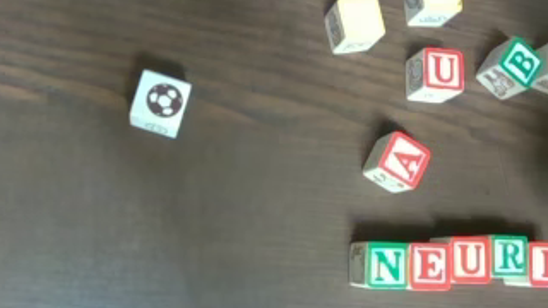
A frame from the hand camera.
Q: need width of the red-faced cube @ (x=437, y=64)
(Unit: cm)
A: Something like 3.9 cm.
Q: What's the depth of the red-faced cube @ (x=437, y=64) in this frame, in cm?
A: It's about 38.8 cm away.
